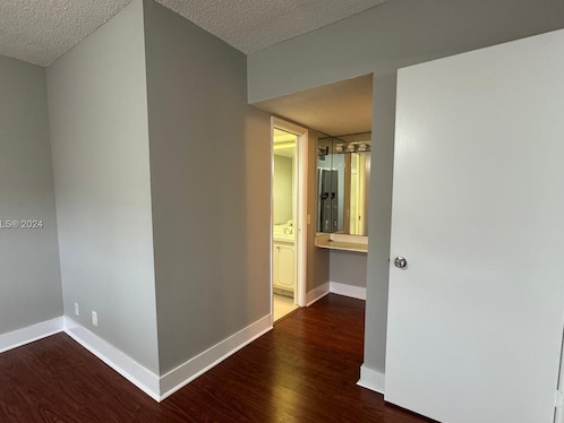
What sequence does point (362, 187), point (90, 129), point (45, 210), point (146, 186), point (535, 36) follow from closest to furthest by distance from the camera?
point (535, 36)
point (146, 186)
point (90, 129)
point (45, 210)
point (362, 187)

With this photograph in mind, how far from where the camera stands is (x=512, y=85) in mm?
1515

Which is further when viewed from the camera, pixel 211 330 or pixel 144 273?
pixel 211 330

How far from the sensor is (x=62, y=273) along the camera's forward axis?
274 cm

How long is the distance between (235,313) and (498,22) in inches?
101

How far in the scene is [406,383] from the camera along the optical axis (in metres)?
1.83

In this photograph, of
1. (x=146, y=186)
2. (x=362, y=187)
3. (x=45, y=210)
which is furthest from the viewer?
(x=362, y=187)

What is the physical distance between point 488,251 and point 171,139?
75.7 inches

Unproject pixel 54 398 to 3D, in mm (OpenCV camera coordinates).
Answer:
(-1511, 1245, 1794)

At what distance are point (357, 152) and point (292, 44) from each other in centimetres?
193

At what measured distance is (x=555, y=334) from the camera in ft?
4.82

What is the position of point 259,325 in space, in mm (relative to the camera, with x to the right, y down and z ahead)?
(-227, 1109, 2809)

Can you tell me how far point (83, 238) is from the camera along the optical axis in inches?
95.2

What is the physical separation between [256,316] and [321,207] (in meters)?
1.86

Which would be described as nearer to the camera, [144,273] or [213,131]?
[144,273]

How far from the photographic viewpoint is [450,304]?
5.52 ft

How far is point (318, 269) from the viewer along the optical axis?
3.88 m

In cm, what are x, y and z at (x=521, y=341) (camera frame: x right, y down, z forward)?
(117, 65, 153)

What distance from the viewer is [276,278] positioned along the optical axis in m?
4.06

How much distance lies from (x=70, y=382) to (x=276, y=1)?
2927 millimetres

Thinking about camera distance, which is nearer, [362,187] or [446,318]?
[446,318]

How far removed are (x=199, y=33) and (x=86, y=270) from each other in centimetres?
211

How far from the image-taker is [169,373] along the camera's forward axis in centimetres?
190
